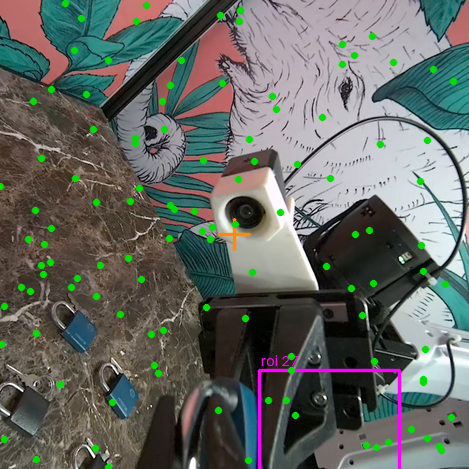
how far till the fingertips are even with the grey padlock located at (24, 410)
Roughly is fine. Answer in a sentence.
It's 5 inches.
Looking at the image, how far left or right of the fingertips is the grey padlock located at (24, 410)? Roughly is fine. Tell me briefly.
Close to 6 inches left.
